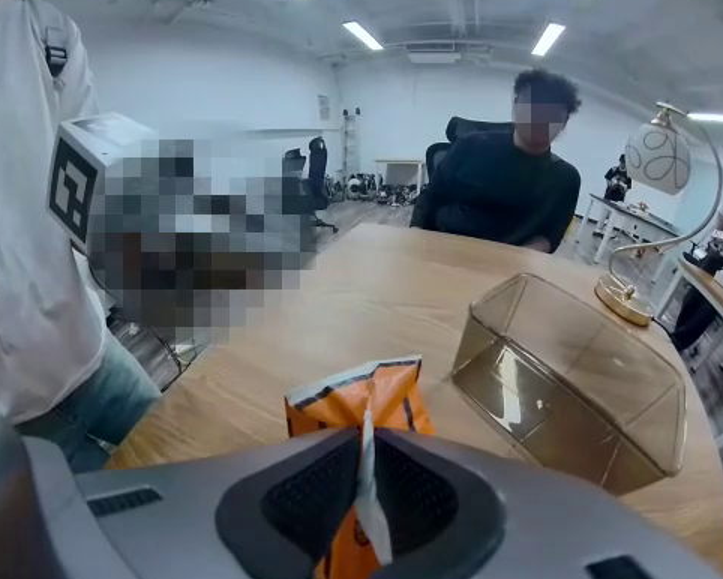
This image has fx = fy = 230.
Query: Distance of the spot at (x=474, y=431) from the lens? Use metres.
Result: 0.181 m
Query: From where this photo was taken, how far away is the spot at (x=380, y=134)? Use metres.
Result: 4.609 m
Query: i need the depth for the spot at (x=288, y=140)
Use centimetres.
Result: 363.6 cm
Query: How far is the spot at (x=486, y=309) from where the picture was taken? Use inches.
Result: 8.1 in
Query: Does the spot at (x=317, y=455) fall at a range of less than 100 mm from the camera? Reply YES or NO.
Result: YES
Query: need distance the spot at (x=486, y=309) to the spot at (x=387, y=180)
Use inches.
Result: 209.8 in
